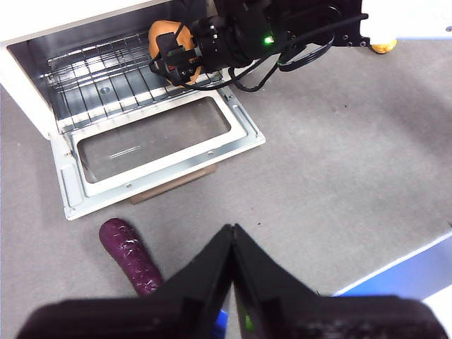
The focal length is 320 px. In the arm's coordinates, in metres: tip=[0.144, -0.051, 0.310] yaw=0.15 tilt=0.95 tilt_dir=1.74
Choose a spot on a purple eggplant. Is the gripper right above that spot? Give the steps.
Purple eggplant: pixel (131, 256)
Spot straight below the gripper: below the picture
Offset right in the picture ~ -0.131 m
Offset up in the picture ~ 0.091 m
Picture right, in the arm's axes = (cos(yaw), sin(yaw)) = (cos(0.15), sin(0.15)) = (0.989, 0.149)
Picture up, in the arm's axes = (-sin(yaw), cos(yaw)) = (-0.149, 0.989)
Move = offset right * picture right + offset up * picture up = -0.131 * (0.989, 0.149) + 0.091 * (-0.149, 0.989) = (-0.143, 0.070) m
Target = tip + move = (0.144, -0.051) + (-0.143, 0.070) = (0.001, 0.019) m
Distance to move = sqrt((-0.143)**2 + 0.070**2) = 0.159 m
Lined up (within 0.02 m)? 0.159 >= 0.02, so no
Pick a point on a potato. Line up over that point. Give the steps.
Potato: pixel (155, 37)
Spot straight below the gripper: below the picture
Offset right in the picture ~ -0.109 m
Offset up in the picture ~ 0.356 m
Picture right, in the arm's axes = (cos(yaw), sin(yaw)) = (cos(0.15), sin(0.15)) = (0.989, 0.149)
Picture up, in the arm's axes = (-sin(yaw), cos(yaw)) = (-0.149, 0.989)
Move = offset right * picture right + offset up * picture up = -0.109 * (0.989, 0.149) + 0.356 * (-0.149, 0.989) = (-0.161, 0.336) m
Target = tip + move = (0.144, -0.051) + (-0.161, 0.336) = (-0.017, 0.285) m
Distance to move = sqrt((-0.161)**2 + 0.336**2) = 0.373 m
Already lined up (within 0.02 m)? 0.373 >= 0.02, so no
